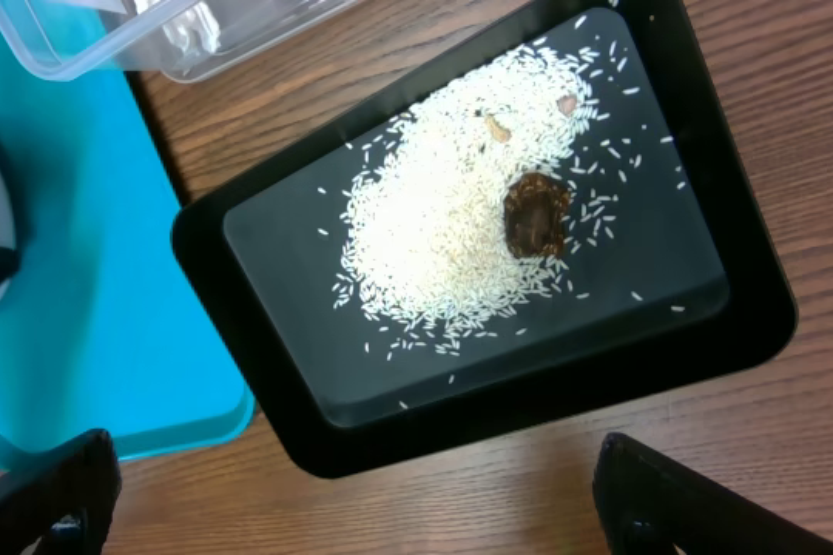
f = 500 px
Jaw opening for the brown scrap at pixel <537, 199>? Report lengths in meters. I'd put it at 0.028 meters.
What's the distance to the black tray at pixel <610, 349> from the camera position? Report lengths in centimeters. The black tray at pixel <610, 349> sits about 27.3 centimeters away.
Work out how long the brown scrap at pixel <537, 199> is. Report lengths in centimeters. Roughly 4.1 centimeters at its longest.
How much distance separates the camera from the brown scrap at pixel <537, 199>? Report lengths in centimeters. Roughly 24.6 centimeters from the viewpoint.
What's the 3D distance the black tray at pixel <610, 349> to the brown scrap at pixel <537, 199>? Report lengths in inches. I get 3.8 inches.
